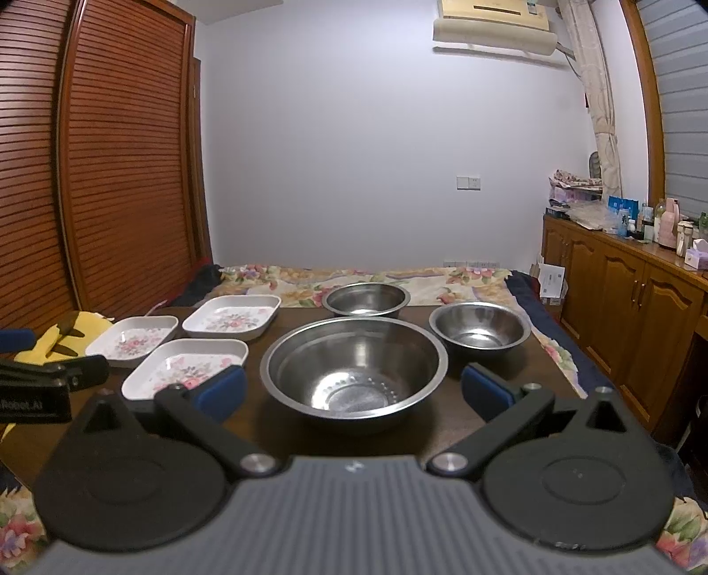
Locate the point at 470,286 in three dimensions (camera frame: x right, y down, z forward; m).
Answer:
(0.469, -0.016, 1.310)

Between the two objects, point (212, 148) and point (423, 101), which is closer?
point (423, 101)

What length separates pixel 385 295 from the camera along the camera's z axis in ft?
1.621

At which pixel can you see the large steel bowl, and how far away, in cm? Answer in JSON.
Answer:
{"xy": [354, 367], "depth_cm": 34.7}

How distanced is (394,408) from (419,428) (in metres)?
0.083

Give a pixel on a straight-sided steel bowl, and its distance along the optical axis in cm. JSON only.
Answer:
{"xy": [365, 300], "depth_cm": 50.5}

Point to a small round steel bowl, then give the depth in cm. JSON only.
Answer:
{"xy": [480, 327], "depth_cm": 41.6}

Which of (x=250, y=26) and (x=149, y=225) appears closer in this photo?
(x=149, y=225)

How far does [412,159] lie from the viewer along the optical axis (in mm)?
1968

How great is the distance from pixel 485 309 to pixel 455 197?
1.778 meters

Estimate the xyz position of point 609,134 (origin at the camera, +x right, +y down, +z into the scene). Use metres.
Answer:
(1.522, -0.944, 1.359)

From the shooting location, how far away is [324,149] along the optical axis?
2003 mm

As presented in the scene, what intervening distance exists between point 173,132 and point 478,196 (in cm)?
180.1

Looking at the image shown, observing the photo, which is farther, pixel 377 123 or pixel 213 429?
pixel 377 123

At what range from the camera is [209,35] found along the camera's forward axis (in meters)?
1.753

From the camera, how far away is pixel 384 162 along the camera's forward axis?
1.992 m

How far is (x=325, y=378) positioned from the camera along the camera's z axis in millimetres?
330

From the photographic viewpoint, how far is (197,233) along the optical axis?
53.18 inches

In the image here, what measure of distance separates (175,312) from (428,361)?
478 mm

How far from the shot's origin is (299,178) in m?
2.085
